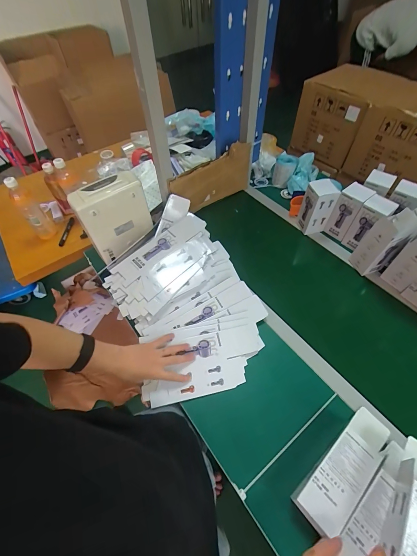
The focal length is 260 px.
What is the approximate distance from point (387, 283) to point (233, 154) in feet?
2.042

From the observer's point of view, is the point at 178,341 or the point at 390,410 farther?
the point at 390,410

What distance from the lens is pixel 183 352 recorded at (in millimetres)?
623

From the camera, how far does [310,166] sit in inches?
39.62

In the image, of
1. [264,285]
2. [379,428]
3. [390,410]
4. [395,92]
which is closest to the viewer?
[379,428]

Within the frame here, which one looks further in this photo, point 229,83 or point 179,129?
point 179,129

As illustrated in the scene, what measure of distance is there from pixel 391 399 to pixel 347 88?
1.384 meters

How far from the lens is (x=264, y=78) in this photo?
0.777 m

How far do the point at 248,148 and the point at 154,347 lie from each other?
72.1 cm

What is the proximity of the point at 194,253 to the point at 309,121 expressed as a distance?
1.231 m

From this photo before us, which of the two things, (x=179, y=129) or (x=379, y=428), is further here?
(x=179, y=129)

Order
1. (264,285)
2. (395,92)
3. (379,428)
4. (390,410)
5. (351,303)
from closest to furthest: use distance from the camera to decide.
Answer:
1. (379,428)
2. (390,410)
3. (351,303)
4. (264,285)
5. (395,92)

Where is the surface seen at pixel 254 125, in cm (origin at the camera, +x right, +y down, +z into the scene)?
(15.2, -50.9, 85.1)

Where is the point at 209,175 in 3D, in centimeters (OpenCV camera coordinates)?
(0.4, -34.7, 86.8)

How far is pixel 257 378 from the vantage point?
618 millimetres

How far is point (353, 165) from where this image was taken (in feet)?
4.527

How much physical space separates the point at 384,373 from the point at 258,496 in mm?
508

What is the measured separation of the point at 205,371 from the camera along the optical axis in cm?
61.4

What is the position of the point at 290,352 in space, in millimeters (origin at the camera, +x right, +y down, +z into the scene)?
(210, 191, 650)

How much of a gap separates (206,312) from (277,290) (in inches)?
17.30

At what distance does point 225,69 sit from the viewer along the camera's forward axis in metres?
0.690

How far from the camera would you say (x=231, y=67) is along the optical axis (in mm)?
691

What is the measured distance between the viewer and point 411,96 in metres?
1.137
